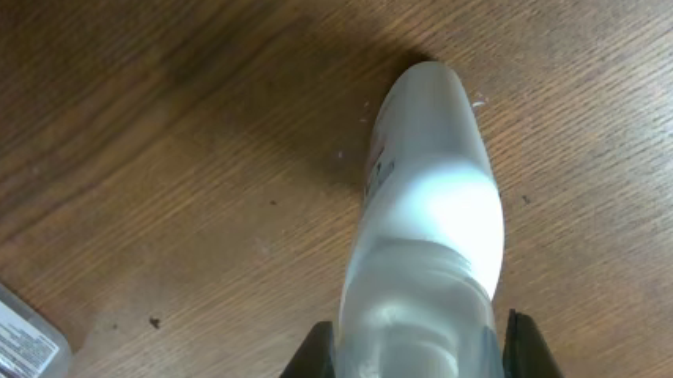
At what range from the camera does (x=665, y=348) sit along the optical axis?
0.747 ft

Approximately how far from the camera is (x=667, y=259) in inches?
8.13

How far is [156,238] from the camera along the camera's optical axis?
22.8 centimetres

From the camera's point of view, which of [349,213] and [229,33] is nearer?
[229,33]

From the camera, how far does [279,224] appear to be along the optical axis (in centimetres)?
21.9

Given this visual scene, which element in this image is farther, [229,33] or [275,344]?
[275,344]

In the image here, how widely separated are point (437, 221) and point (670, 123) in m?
0.140

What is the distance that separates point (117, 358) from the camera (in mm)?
262

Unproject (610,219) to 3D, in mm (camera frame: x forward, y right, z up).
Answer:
(201, 114, -13)

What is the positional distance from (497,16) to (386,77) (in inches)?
1.76

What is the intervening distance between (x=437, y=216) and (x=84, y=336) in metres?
0.221

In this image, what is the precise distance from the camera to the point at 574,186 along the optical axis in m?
0.196

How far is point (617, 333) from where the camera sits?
0.227 m

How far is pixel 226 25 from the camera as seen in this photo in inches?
7.23

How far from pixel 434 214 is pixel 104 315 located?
8.05 inches

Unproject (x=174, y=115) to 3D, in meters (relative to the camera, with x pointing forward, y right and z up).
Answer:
(0.201, -0.061, 0.028)

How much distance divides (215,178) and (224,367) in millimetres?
102

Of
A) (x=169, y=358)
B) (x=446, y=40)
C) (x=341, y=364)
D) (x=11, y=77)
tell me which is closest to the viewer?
(x=341, y=364)

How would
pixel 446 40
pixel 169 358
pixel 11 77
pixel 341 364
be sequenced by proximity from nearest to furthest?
pixel 341 364
pixel 446 40
pixel 11 77
pixel 169 358

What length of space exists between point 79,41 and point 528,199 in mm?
180

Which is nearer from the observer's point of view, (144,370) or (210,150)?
(210,150)

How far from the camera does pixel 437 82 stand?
0.160 m

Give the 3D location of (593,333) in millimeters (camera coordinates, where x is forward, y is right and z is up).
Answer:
(228, 119, -67)
